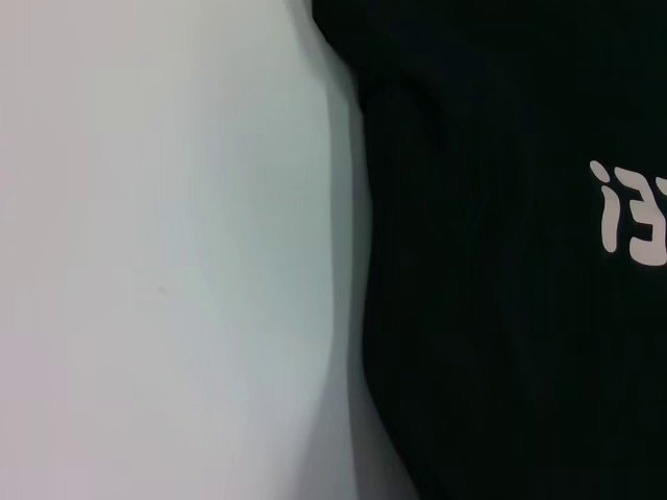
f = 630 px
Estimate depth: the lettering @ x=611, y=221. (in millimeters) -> 313 millimeters
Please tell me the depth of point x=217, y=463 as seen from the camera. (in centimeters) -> 17.1 centimeters
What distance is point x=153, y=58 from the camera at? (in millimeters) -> 200 millimeters
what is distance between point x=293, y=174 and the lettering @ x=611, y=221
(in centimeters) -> 17.8 centimeters
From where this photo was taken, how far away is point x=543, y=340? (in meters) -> 0.253 meters
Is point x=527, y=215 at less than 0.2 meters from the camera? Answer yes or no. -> no
